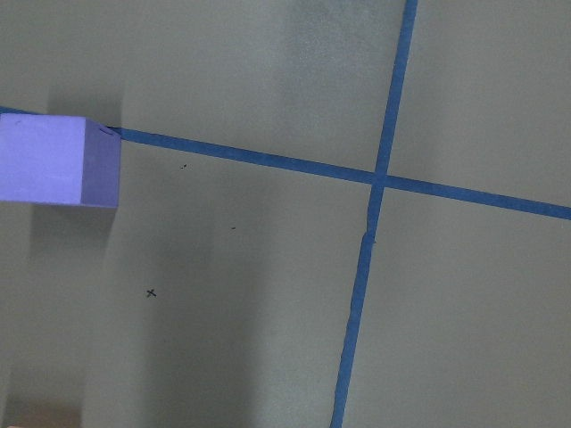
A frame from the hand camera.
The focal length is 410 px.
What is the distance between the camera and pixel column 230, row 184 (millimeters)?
335 mm.
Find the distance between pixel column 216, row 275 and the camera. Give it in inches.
13 in.
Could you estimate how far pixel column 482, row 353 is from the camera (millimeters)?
331 mm.
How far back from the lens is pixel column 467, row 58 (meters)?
0.34 m.
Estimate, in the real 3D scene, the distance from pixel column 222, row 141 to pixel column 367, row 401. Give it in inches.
9 in.
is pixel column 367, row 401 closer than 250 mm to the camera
No.
